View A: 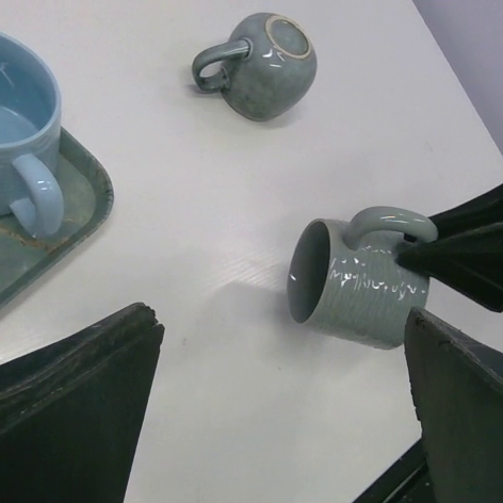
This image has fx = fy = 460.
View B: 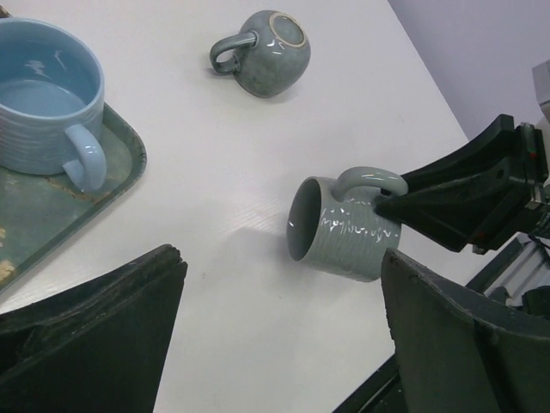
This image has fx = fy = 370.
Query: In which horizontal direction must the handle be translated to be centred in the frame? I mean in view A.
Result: right
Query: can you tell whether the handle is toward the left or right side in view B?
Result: left
